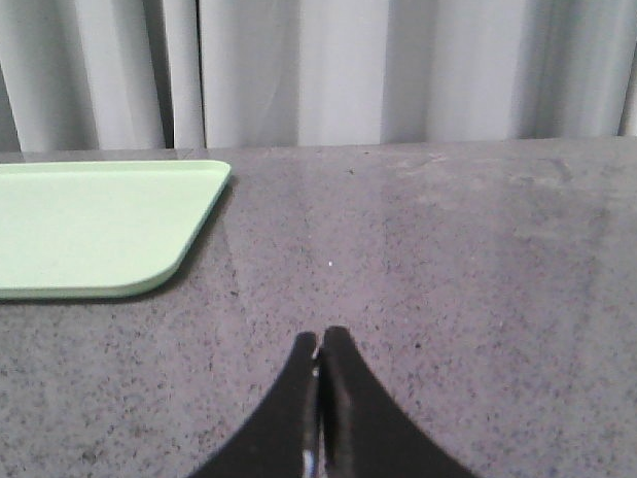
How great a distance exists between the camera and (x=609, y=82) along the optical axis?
2.021 ft

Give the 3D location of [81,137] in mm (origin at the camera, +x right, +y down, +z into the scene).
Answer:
(-328, -141, 706)

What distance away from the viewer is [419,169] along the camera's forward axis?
553 millimetres

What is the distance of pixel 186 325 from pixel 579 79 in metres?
0.571

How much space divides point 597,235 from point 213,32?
0.465 m

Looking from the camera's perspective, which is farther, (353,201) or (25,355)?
(353,201)

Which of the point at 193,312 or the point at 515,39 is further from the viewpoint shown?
the point at 515,39

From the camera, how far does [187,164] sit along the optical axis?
558 mm

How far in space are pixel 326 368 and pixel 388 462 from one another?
0.029 meters

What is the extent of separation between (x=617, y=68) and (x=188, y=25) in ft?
1.691

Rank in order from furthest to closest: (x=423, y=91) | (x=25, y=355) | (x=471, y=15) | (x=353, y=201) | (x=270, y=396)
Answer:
(x=423, y=91) → (x=471, y=15) → (x=353, y=201) → (x=25, y=355) → (x=270, y=396)

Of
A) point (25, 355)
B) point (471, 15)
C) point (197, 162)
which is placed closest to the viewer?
point (25, 355)

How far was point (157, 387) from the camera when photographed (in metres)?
0.257

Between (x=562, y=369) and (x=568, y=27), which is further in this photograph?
(x=568, y=27)

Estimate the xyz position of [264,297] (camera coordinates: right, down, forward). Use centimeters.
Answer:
(-3.5, 3.8, 32.9)

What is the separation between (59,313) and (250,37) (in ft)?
1.386

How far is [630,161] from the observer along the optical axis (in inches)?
21.74

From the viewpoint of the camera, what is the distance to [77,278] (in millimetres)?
350

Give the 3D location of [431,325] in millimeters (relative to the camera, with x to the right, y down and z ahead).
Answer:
(66, 50, 296)

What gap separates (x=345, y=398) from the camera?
8.3 centimetres

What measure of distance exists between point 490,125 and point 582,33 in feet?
0.475

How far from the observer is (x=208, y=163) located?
1.815 feet

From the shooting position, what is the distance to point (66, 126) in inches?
27.15
